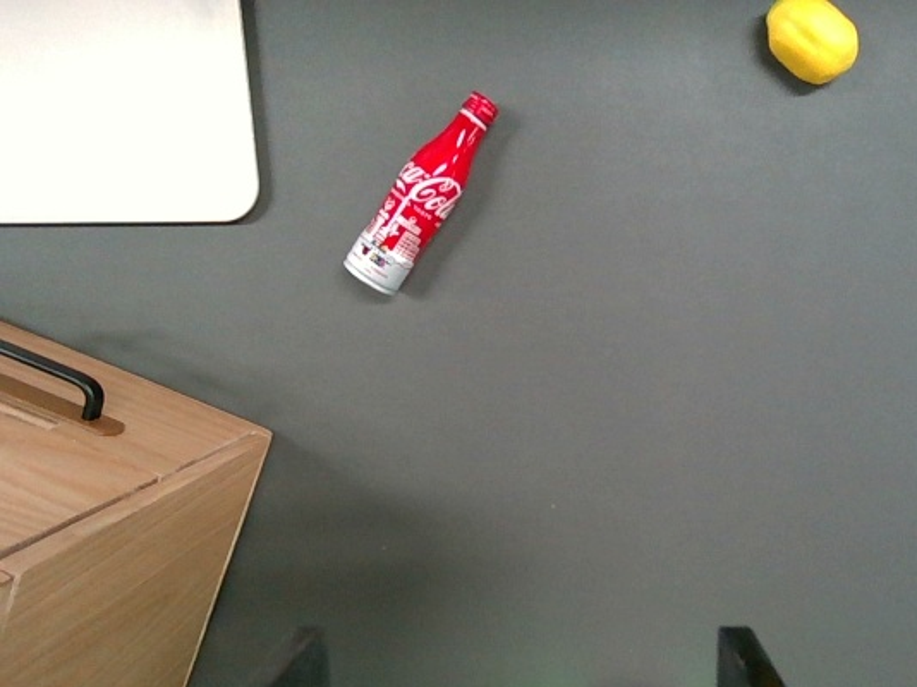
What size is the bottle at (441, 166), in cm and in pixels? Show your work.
Actual size ~ 18.8 cm
Endpoints: (368, 282), (485, 97)
Apparent size = sqrt((485 - 368)**2 + (282 - 97)**2) = 219 px
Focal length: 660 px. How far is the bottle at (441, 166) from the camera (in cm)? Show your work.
Depth = focal length * actual size / apparent size = 660 * 18.8 / 219 = 56.7 cm
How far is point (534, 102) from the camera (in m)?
0.594
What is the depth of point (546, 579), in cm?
68.8
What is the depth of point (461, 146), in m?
0.561
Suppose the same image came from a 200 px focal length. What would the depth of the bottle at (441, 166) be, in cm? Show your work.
Depth = focal length * actual size / apparent size = 200 * 18.8 / 219 = 17.2 cm
